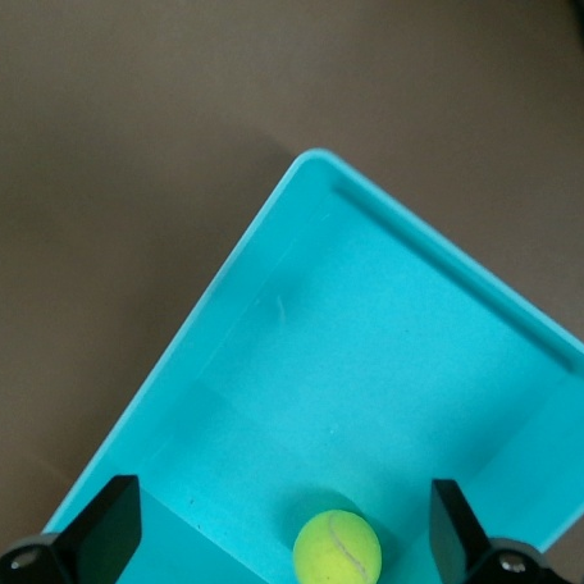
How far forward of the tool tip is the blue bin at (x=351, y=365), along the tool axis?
20.2 centimeters.

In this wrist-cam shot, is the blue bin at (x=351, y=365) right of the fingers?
Yep.

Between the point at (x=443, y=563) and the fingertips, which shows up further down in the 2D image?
The point at (x=443, y=563).

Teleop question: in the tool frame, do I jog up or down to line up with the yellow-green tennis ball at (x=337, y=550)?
Down.

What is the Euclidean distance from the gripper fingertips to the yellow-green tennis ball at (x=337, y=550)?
20.8 centimeters.

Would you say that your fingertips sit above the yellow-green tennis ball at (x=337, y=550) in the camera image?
Yep.

